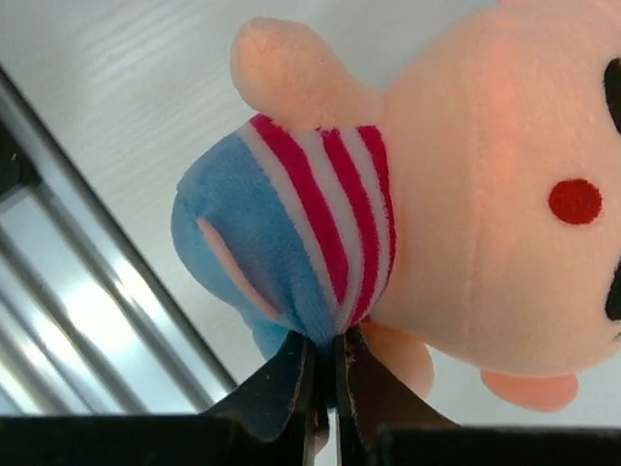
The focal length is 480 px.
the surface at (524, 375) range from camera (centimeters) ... 12.1
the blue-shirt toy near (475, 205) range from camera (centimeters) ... 10.6
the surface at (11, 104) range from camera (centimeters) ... 23.1
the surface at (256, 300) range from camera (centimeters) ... 11.3
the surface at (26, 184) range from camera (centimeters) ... 23.3
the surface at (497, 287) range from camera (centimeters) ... 11.0
